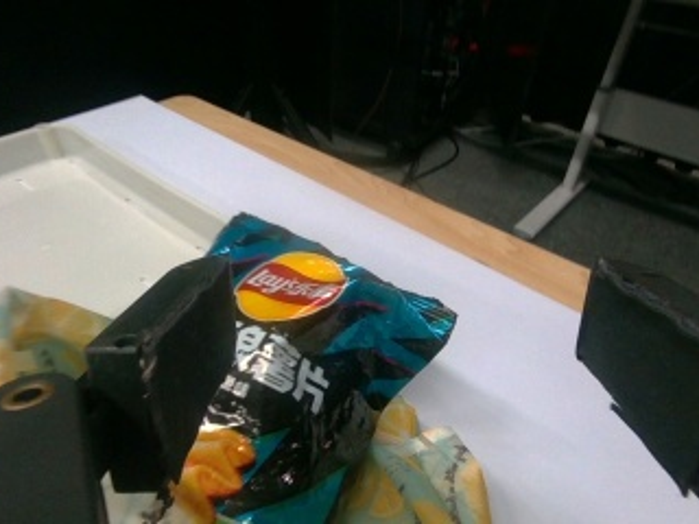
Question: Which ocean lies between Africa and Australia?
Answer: The Indian Ocean

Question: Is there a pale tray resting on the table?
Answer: Yes, a pale, shallow tray is on the left side of the table.

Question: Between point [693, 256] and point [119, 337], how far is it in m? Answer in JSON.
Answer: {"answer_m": 1.764}

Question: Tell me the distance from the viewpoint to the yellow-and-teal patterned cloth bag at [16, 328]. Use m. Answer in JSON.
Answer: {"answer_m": 0.204}

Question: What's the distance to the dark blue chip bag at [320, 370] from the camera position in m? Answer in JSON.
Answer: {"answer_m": 0.239}

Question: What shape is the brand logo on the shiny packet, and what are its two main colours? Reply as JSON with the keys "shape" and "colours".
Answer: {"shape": "round", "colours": ["yellow", "red"]}

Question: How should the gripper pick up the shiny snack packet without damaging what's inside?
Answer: Grip it gently by a crimped end or edge, so the packet doesn't burst and the contents don't get crushed.

